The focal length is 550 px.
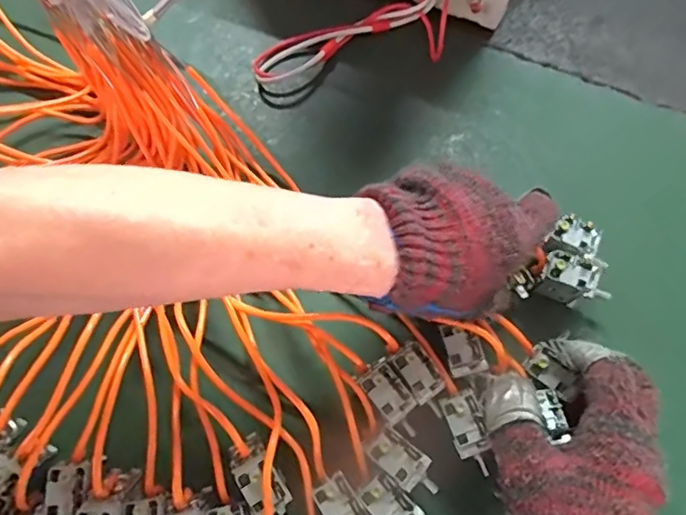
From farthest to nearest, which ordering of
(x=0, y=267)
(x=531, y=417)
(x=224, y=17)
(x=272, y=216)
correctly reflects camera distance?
(x=224, y=17), (x=531, y=417), (x=272, y=216), (x=0, y=267)

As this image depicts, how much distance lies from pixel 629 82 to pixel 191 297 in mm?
469

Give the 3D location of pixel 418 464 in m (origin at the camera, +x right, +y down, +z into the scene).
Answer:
(0.048, 0.131, 0.347)

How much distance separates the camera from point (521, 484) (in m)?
0.306

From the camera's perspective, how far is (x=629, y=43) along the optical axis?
0.547 metres

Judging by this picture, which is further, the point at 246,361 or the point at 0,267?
the point at 246,361

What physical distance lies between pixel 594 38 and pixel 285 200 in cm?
41.9

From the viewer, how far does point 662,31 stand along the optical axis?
55.3 cm

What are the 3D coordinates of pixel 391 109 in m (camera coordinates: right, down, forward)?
(0.046, -0.139, 0.515)

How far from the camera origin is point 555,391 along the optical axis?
366 mm

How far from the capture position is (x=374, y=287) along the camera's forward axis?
316mm

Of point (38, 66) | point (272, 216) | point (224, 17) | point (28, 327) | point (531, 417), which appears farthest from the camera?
point (224, 17)

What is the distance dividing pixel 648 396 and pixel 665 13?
1.405 ft

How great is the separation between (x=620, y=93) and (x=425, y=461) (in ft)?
1.284

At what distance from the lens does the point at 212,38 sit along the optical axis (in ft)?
1.723

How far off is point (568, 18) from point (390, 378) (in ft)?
1.396

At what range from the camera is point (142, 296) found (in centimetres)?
27.2

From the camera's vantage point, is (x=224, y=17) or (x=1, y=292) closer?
(x=1, y=292)

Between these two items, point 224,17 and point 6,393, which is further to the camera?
point 224,17

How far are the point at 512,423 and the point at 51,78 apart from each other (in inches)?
18.27

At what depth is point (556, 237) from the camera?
409mm

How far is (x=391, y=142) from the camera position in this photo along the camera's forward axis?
0.497 m

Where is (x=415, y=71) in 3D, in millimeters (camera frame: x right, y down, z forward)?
(69, -179, 527)
